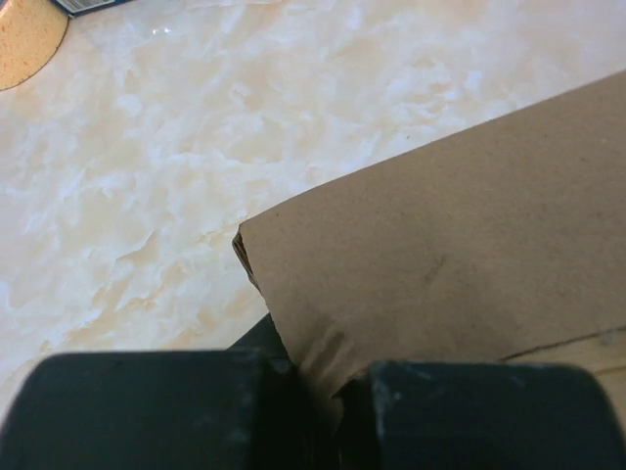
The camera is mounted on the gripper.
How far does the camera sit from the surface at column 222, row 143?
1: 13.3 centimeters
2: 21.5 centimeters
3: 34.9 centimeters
2: 21.5 centimeters
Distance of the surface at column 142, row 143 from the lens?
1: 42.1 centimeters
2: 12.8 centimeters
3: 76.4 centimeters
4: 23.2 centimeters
4: 23.2 centimeters
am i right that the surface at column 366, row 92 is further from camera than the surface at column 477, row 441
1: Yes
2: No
1: Yes
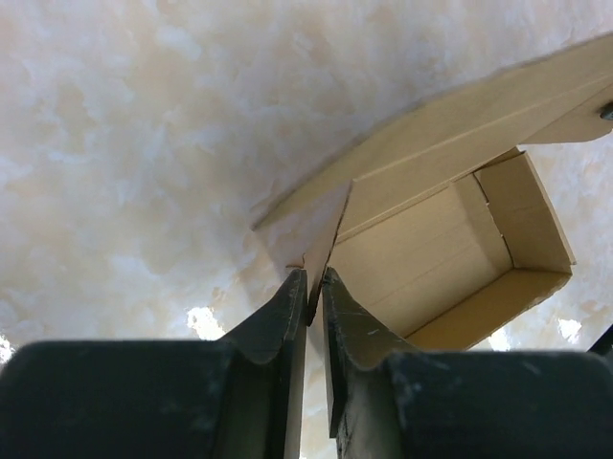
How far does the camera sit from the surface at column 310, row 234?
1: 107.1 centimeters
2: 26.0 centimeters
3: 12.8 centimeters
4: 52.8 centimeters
2: 26.0 centimeters
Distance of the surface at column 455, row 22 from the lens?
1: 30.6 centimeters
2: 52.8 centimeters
1: 30.6 centimeters
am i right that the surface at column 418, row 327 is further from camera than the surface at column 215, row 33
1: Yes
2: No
1: Yes
